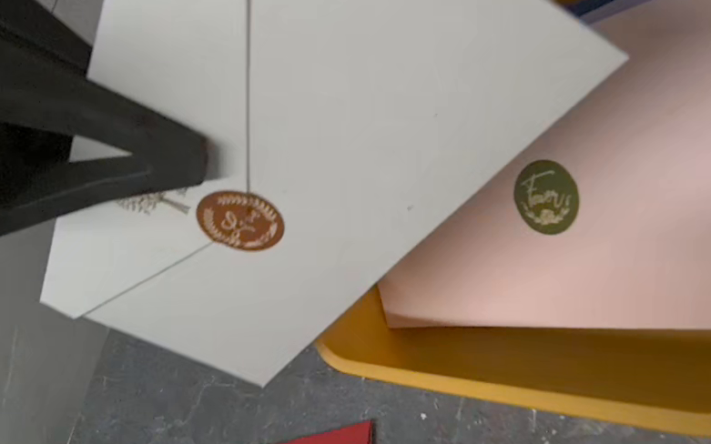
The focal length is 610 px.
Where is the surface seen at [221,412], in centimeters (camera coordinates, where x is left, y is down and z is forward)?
(10.6, 14.1, 47.2)

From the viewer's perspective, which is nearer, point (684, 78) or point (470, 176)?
point (470, 176)

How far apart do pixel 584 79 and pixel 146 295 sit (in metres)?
0.171

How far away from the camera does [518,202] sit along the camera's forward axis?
256 millimetres

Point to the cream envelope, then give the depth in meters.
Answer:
(353, 45), 0.151 meters

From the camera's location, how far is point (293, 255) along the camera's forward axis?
208 mm

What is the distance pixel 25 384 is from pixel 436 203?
738 millimetres

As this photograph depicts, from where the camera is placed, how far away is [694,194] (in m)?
0.204

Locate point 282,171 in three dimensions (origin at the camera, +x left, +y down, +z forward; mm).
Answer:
(22, -14, 184)

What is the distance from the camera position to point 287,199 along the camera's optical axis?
19.2cm

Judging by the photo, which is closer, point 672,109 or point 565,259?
point 672,109

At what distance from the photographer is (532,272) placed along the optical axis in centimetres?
25.7

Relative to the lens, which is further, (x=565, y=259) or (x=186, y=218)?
(x=565, y=259)

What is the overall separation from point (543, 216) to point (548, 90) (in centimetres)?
11.1

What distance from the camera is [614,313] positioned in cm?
23.2

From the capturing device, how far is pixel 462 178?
0.168 m

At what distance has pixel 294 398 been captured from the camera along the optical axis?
410 millimetres

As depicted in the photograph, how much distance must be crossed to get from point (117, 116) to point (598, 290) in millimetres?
179
